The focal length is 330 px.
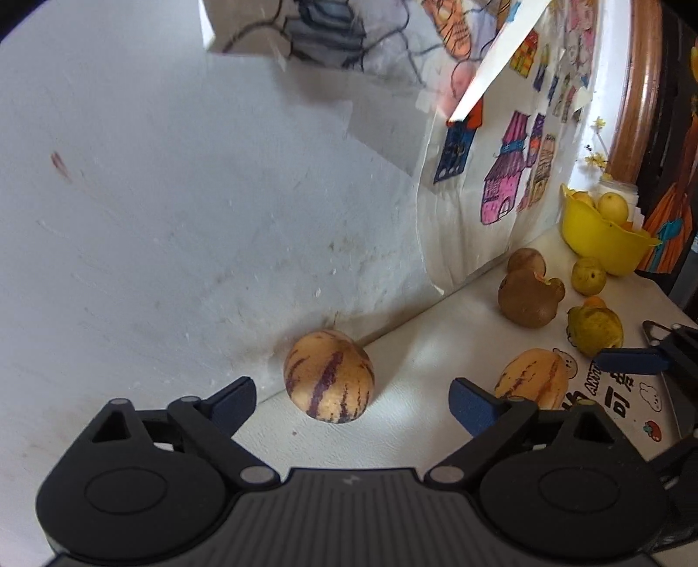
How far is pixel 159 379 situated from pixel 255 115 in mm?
117

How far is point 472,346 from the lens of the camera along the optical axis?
0.250m

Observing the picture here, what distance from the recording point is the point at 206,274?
12.0 cm

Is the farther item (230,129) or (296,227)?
(296,227)

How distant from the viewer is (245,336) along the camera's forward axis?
6.02 inches

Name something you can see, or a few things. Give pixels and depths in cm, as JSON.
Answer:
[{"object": "yellow bowl", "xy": [604, 236], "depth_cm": 38.6}, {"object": "striped cream-and-purple melon", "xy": [328, 376], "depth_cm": 15.5}, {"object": "white wall", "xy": [175, 196], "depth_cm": 9.4}]

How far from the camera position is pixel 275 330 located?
0.166 metres

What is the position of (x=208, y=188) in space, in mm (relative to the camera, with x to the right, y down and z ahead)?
(-50, -40, 101)

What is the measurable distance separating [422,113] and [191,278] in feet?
0.467

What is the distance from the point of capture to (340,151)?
13.3 cm

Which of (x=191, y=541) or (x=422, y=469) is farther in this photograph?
(x=422, y=469)

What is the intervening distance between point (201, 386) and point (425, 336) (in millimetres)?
169

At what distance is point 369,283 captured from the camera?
0.664ft

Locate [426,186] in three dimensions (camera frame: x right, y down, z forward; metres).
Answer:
(0.046, -0.072, 0.187)

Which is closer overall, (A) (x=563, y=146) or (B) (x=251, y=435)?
(B) (x=251, y=435)

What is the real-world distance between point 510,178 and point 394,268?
161 millimetres

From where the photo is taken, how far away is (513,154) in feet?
0.799

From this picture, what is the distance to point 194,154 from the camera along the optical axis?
90 millimetres
